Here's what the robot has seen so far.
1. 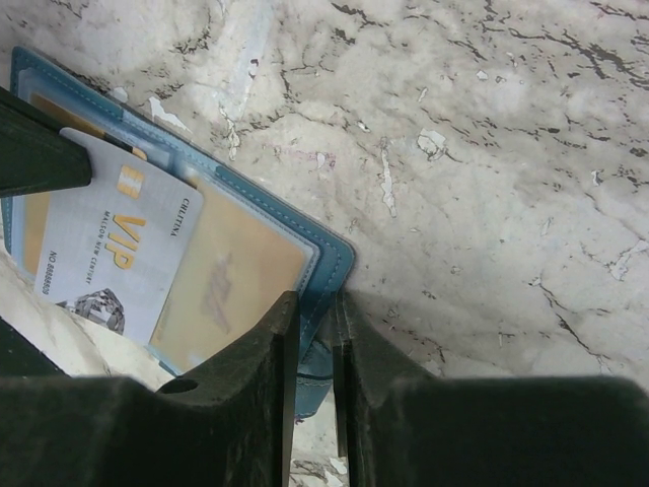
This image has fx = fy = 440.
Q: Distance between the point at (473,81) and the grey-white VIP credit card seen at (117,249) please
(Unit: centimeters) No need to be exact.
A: 14 cm.
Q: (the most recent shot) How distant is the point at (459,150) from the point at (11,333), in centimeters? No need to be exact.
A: 28 cm.
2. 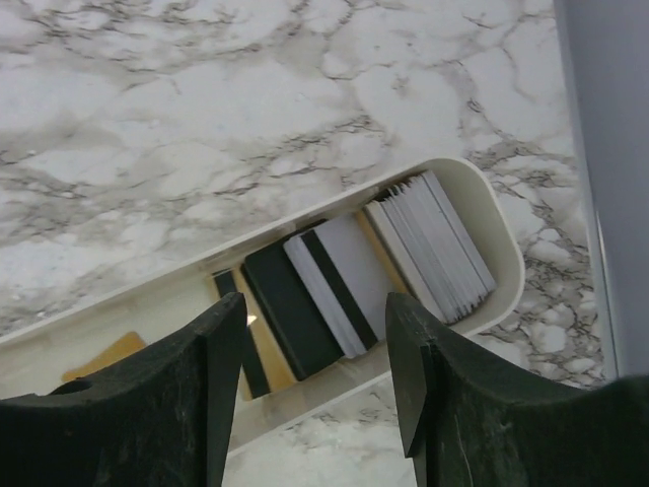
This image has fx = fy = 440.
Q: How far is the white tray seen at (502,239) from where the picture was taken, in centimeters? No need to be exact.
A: 26 cm.
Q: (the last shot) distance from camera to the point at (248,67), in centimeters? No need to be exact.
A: 32 cm.
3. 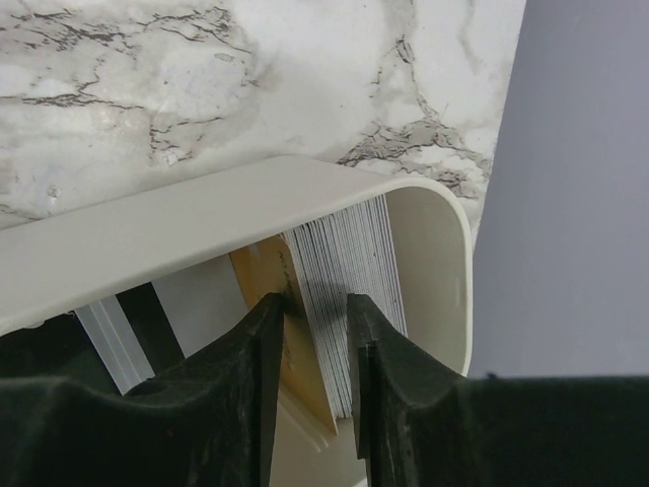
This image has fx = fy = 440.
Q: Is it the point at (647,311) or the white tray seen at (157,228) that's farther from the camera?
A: The point at (647,311).
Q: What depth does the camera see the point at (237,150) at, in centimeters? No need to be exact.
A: 18 cm.
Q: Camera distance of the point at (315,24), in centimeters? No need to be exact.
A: 18 cm.
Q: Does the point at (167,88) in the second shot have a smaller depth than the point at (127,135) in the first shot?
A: No.
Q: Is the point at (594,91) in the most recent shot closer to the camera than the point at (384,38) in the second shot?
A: Yes.
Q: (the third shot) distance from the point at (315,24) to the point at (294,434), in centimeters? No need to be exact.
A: 16 cm.
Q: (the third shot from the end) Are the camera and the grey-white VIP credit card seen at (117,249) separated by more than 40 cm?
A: No.
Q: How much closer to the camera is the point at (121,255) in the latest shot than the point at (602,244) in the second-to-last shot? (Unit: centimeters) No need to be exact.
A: 25 cm.
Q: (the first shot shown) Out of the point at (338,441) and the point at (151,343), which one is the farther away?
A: The point at (151,343).
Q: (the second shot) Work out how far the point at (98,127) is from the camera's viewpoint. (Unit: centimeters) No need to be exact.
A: 30 cm.
